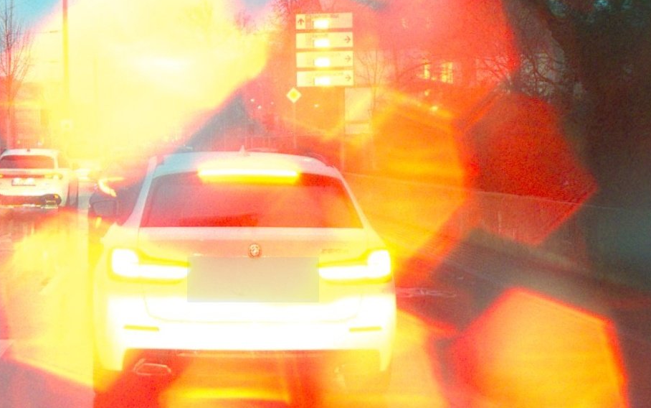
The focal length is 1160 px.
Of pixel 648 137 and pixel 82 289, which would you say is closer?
pixel 82 289

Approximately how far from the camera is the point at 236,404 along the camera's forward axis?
20.6 ft

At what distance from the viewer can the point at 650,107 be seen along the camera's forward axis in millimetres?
15413

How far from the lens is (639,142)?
15751mm

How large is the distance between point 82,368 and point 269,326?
1029 mm

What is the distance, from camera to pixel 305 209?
253 inches

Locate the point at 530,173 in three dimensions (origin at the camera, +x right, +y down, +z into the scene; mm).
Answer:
(3280, -485, 19215)

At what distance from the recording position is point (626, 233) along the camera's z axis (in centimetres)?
1237

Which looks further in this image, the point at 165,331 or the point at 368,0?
the point at 368,0

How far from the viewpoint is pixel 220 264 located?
6331mm

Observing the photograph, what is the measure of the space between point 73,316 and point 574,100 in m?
15.6

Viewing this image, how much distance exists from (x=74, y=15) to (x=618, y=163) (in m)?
46.7

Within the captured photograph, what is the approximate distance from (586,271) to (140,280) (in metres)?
8.21

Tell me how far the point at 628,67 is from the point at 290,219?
11.1 meters

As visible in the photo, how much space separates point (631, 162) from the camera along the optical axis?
16.1m

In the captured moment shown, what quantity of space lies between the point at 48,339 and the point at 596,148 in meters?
12.8

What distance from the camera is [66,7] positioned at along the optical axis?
59574 mm

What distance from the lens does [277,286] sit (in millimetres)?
6378

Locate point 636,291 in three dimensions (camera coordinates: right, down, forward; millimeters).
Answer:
(3104, 832, 12152)

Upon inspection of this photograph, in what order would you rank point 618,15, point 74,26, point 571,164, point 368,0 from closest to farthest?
point 618,15, point 571,164, point 368,0, point 74,26

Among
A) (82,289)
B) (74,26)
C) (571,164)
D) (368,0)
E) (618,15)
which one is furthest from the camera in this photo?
(74,26)

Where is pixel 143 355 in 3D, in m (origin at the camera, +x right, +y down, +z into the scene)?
(-0.99, 0.78, 6.27)

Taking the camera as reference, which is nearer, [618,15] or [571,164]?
[618,15]
